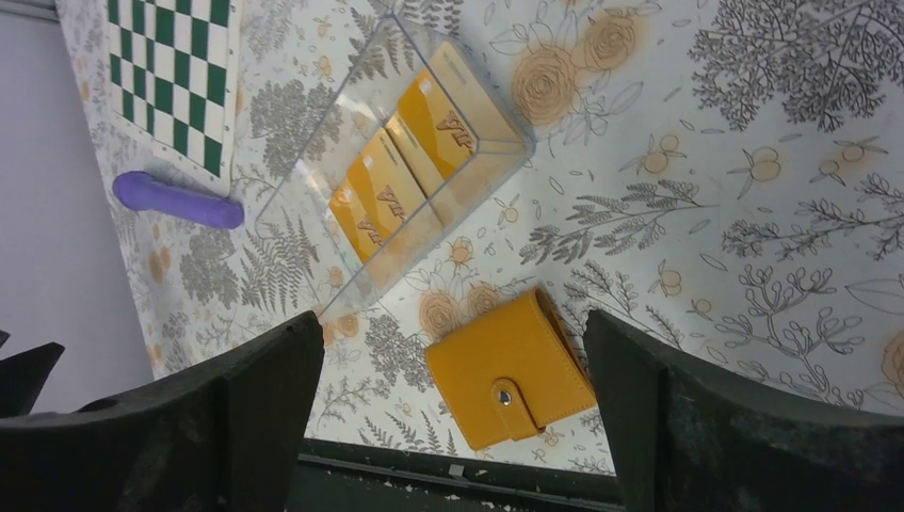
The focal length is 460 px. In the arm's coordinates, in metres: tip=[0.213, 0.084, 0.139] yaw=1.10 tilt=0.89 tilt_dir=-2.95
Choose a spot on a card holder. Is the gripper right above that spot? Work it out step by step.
Card holder: at (510, 379)
Spot straight below the gripper: (604, 251)
Error right in the picture: about -0.048 m
Error up in the picture: about -0.085 m
Picture right, in the arm's axes = (cos(yaw), sin(yaw)) = (cos(1.10), sin(1.10)) = (0.454, 0.891)
Picture up, in the arm's axes = (-sin(yaw), cos(yaw)) = (-0.891, 0.454)
Move = error right * picture right + error up * picture up = -0.048 * (0.454, 0.891) + (-0.085) * (-0.891, 0.454) = (0.054, -0.081) m
Goal = tip + move = (0.213, 0.084) + (0.054, -0.081) = (0.267, 0.003) m
Distance to move = sqrt(0.054^2 + (-0.081)^2) = 0.097 m
Lined up (within 0.02 m)? 0.097 >= 0.02, so no
